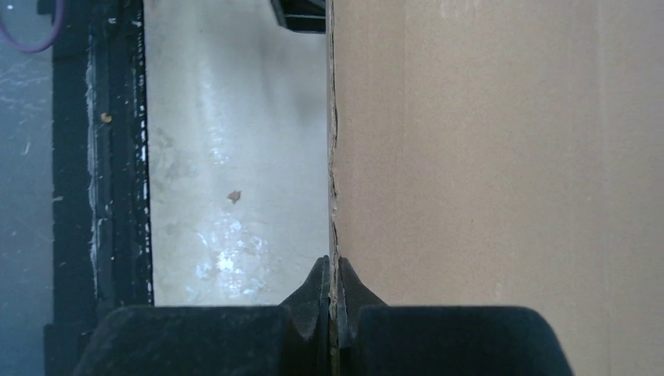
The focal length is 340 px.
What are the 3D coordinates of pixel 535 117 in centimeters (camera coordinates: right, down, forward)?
(13.9, -5.2, 23.7)

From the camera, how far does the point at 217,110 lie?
0.416 metres

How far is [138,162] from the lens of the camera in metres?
0.410

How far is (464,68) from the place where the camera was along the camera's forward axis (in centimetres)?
23.1

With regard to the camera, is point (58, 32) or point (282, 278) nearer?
point (282, 278)

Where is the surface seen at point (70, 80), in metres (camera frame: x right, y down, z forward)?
(-0.333, -0.138, 0.417)

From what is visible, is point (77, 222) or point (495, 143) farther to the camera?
point (77, 222)

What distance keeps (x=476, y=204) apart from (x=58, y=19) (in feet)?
1.765

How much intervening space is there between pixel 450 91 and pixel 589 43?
0.382ft

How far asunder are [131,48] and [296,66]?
212mm

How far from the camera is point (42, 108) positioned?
0.414 m

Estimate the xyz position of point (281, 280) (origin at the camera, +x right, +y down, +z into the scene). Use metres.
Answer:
(-0.066, 0.103, 0.395)

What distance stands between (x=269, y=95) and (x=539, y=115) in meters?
0.295

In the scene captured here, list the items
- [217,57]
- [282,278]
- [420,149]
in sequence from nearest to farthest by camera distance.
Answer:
[420,149] < [282,278] < [217,57]

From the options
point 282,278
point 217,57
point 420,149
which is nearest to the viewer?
point 420,149

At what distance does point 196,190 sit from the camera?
0.408 meters

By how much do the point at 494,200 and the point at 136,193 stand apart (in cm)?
39.1

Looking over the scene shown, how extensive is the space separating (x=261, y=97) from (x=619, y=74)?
0.348 metres

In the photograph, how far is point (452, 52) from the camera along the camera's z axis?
0.231 metres

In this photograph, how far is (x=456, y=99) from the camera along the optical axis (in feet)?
0.751

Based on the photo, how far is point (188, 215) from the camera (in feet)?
1.329

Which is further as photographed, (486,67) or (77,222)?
(77,222)

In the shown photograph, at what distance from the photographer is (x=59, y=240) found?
0.398 metres
